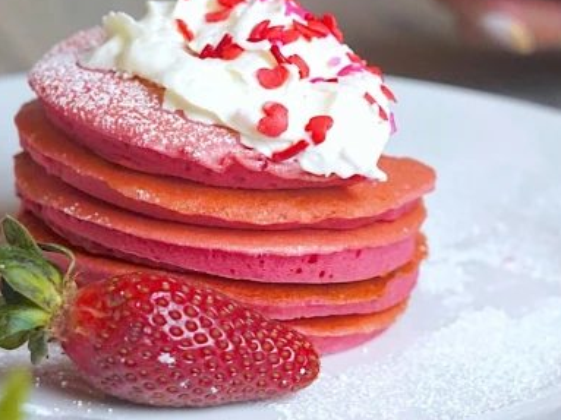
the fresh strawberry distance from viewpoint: 43.0 cm
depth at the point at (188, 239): 47.8 cm
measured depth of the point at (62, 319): 43.4 cm
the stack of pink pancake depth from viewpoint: 48.0 cm
